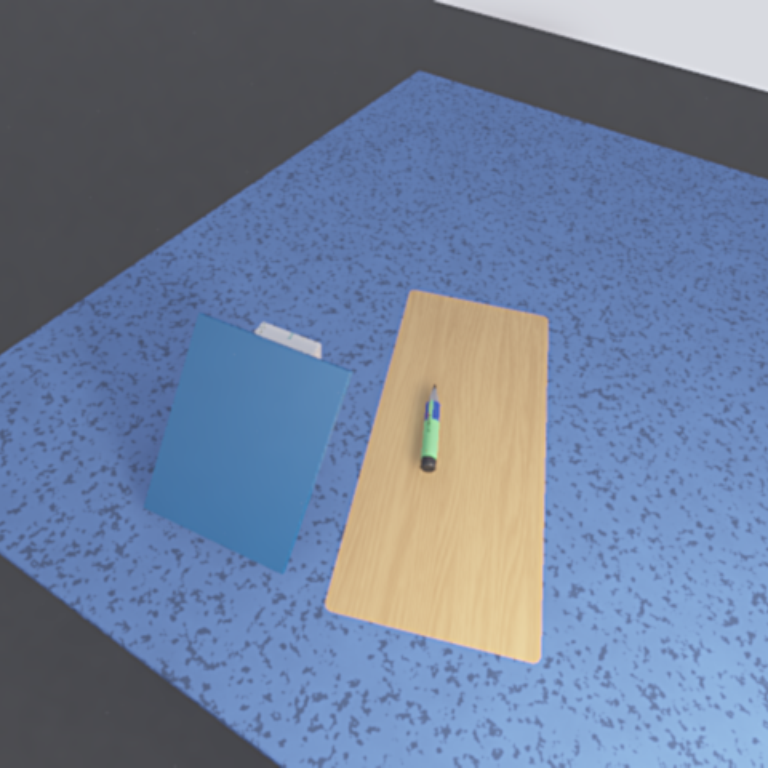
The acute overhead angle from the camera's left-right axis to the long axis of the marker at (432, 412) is 83°.
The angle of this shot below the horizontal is 50°.
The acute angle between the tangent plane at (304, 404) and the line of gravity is 41°.
